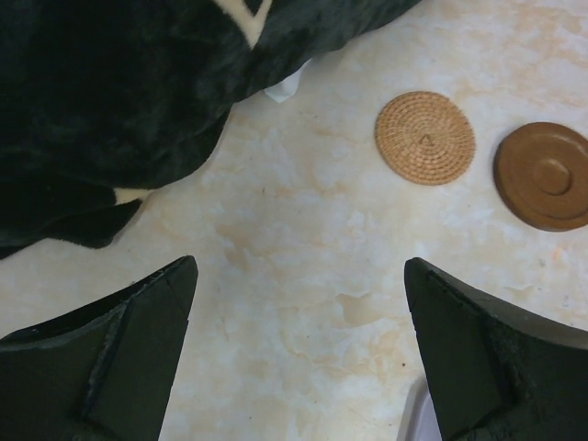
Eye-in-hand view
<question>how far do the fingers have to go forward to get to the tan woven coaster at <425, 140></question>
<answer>202 mm</answer>
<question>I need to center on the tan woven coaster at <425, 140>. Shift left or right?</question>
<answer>right</answer>
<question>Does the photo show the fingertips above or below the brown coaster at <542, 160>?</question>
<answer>below</answer>
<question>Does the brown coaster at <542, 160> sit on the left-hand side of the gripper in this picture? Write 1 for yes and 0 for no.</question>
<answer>0</answer>
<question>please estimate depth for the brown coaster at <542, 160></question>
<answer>345 mm</answer>
